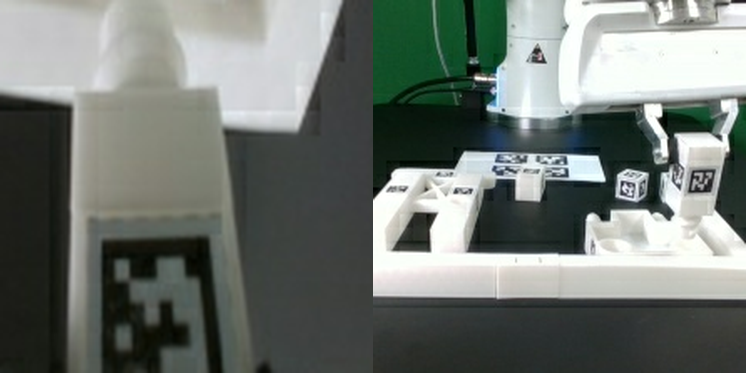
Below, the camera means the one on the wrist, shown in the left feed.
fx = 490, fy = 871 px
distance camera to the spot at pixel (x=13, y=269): 22.2 centimeters.
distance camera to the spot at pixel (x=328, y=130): 21.6 centimeters.
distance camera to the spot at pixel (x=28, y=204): 20.7 centimeters.
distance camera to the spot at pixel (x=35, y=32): 14.2 centimeters.
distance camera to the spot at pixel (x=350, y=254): 25.1 centimeters.
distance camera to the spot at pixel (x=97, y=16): 14.3 centimeters.
